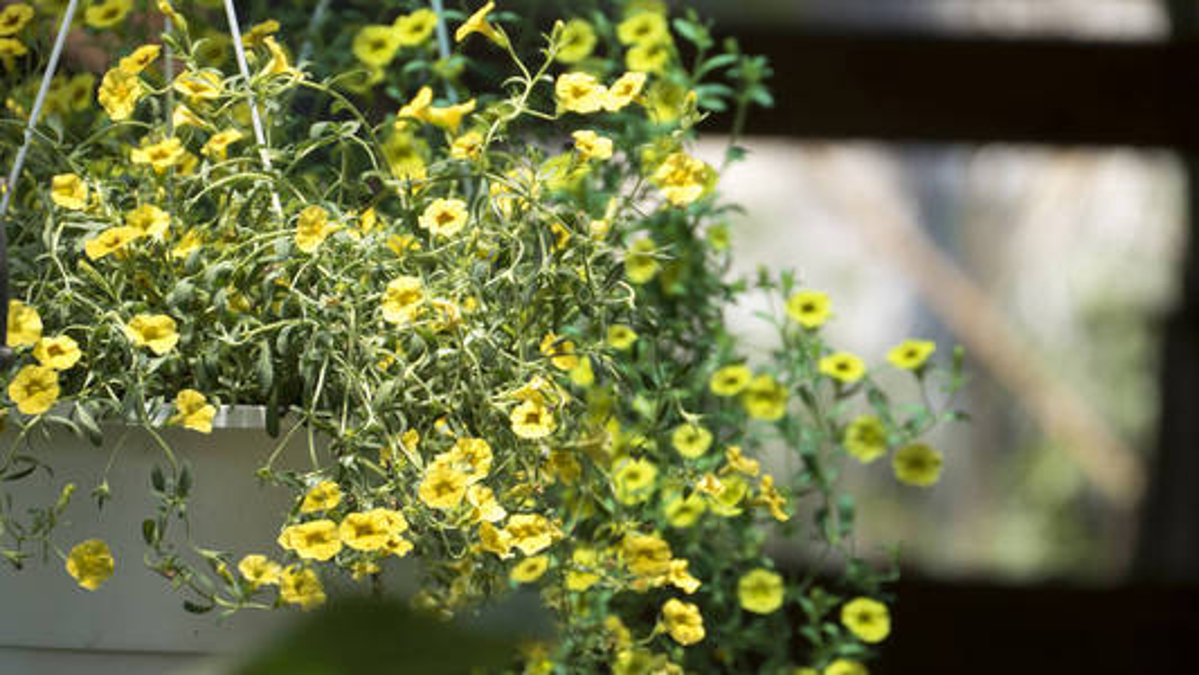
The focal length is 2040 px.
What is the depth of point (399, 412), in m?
1.185
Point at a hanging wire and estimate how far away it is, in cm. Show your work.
Location: (169, 75)
Opposite edges: (167, 16), (172, 133)
Apparent span = √((172 - 167)² + (133 - 16)²) = 117 px
Physical span ≈ 7.5 cm
Distance = focal length · physical span / apparent span = 2040 · 7.5 / 117 = 130.8 cm
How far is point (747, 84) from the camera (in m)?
1.713
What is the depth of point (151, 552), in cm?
113.7
